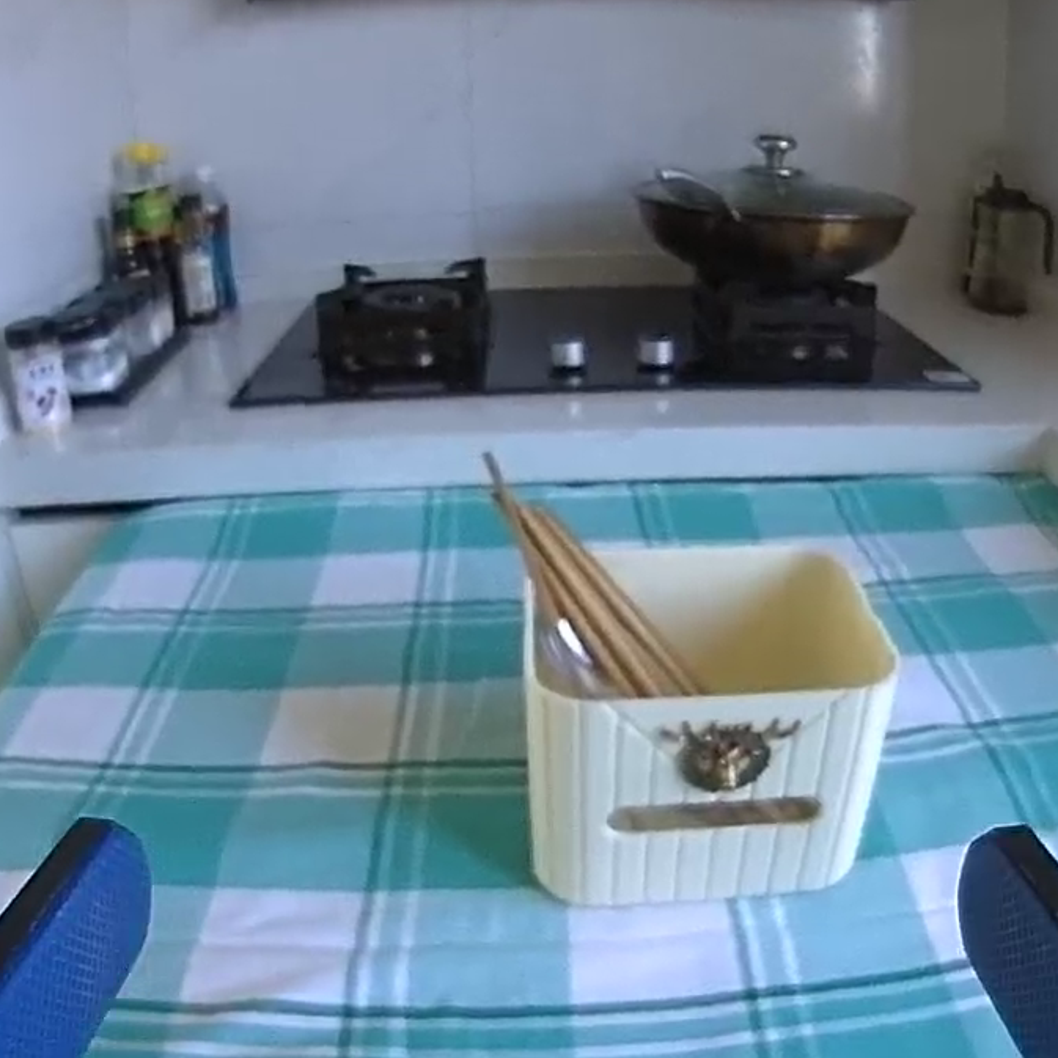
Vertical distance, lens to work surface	0.361 metres
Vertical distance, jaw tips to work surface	0.268 metres
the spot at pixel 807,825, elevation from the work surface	0.047 metres
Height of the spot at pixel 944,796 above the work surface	0.000 metres
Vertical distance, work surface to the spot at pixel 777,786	0.073 metres
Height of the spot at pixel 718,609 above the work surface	0.090 metres
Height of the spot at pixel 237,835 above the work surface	0.000 metres
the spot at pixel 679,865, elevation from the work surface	0.026 metres
